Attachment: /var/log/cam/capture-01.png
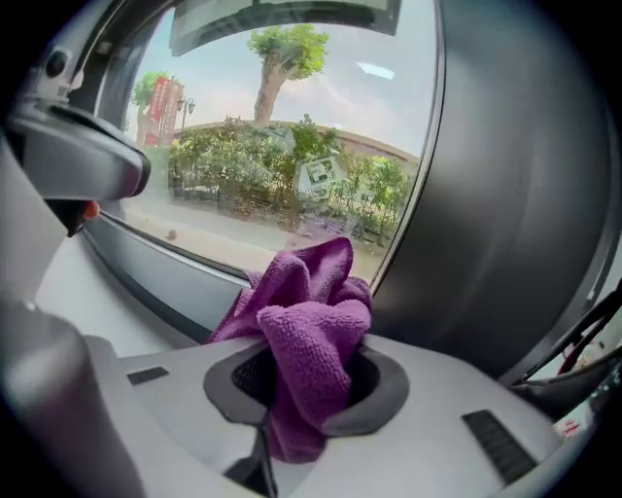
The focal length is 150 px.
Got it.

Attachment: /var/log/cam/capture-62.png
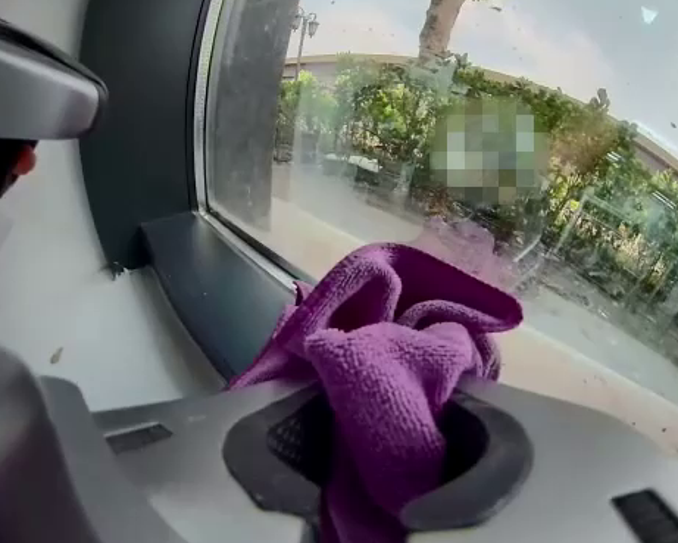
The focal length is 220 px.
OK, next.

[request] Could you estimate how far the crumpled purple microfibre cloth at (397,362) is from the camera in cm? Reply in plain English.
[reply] The depth is 6.7 cm.
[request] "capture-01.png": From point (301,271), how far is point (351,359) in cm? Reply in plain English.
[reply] Around 5.7 cm.
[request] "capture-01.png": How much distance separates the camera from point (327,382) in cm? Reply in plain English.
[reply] Close to 5.3 cm.
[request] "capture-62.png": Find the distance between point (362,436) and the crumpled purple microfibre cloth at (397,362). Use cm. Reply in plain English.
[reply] It comes to 2.8 cm.
